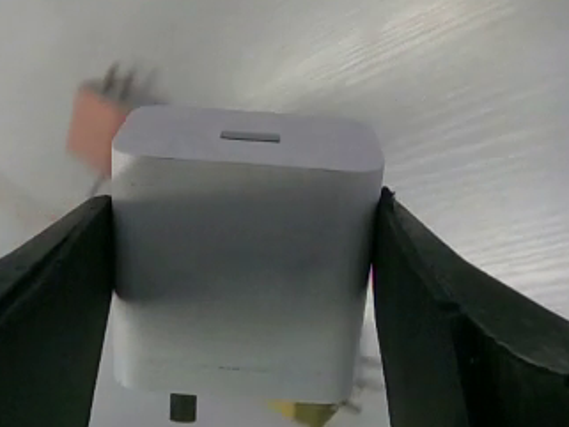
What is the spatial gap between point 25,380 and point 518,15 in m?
0.245

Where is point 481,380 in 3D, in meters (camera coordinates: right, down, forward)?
(0.020, 0.016, 0.072)

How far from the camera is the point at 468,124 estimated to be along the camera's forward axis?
30.1cm

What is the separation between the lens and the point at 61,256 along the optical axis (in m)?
0.109

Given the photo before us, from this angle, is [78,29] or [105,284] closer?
[105,284]

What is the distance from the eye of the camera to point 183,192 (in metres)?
0.132

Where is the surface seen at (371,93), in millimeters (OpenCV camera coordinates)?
(40, -56, 320)

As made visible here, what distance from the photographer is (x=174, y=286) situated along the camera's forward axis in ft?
0.466

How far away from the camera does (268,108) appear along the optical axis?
353 mm

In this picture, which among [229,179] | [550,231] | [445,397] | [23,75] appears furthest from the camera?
[23,75]

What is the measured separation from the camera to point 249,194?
13.2 cm

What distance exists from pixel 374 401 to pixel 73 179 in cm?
23.0

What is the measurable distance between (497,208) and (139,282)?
0.204m

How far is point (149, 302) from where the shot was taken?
0.472 feet

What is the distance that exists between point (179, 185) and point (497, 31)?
198mm

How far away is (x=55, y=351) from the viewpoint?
107 millimetres

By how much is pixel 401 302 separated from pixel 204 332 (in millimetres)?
51

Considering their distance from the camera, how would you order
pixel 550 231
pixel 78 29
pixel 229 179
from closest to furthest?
pixel 229 179 → pixel 550 231 → pixel 78 29

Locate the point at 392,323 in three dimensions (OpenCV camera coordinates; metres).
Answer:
(0.018, 0.018, 0.119)

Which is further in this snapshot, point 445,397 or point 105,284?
point 105,284

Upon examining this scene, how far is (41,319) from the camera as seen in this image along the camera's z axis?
10.0 cm

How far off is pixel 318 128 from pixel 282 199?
0.88 inches
